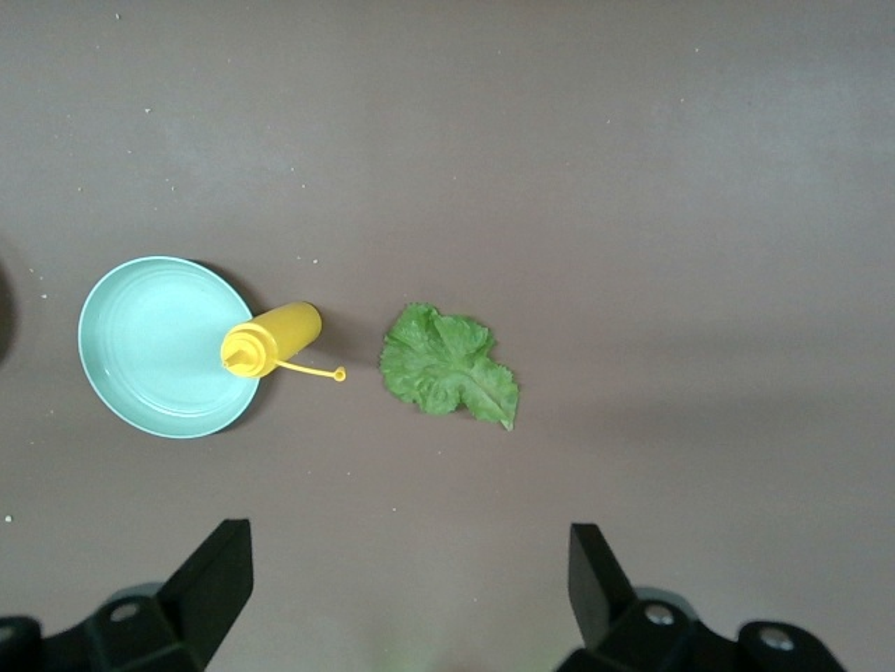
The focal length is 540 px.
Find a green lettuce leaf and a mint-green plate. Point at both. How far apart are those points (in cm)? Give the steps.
Green lettuce leaf: pixel (437, 364), depth ≈ 57.4 cm
Mint-green plate: pixel (157, 318), depth ≈ 58.2 cm
Gap across the image ≈ 30.7 cm
Depth gap = 58.2 - 57.4 = 0.8 cm
Straight-line distance = √(gap across the image² + depth gap²) = √(30.7² + 0.8²) = 30.7 cm
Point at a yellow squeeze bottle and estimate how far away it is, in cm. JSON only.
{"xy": [259, 346], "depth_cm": 43.6}
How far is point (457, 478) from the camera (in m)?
0.614
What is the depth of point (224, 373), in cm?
59.2
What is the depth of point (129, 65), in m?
0.533
